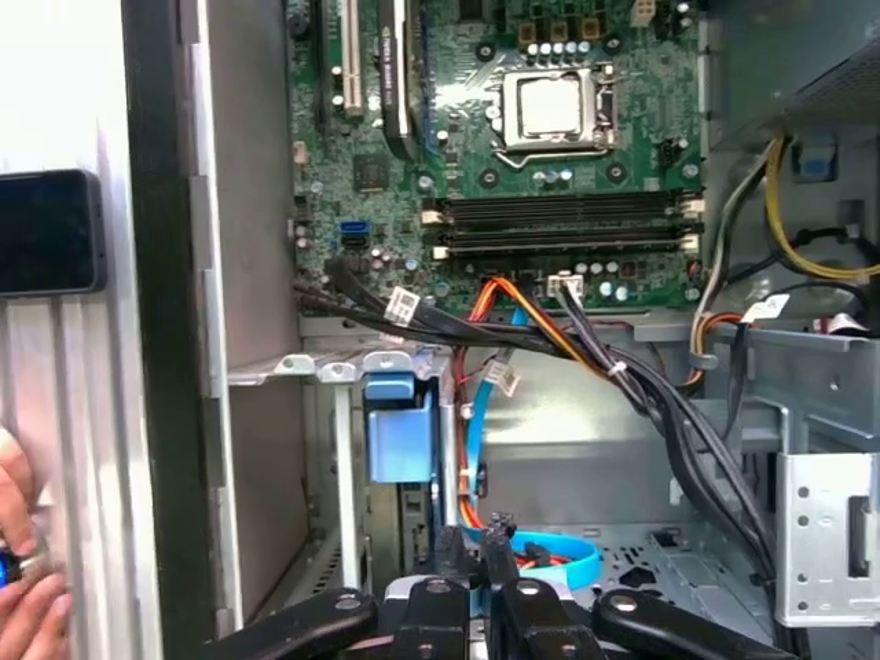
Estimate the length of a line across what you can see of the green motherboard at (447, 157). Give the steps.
Real span ≈ 24.2 cm
Opposite edges: (293, 157), (699, 157)
Span in the image = 699 - 293 = 406 px
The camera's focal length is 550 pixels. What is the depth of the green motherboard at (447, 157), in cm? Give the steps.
Distance from the camera = focal length · real span / span in the image = 550 · 24.2 / 406 = 32.8 cm
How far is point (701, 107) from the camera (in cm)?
32.0
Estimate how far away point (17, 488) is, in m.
0.355
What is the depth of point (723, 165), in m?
0.327
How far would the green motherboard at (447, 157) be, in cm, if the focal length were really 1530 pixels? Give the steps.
Distance from the camera = focal length · real span / span in the image = 1530 · 24.2 / 406 = 91.2 cm
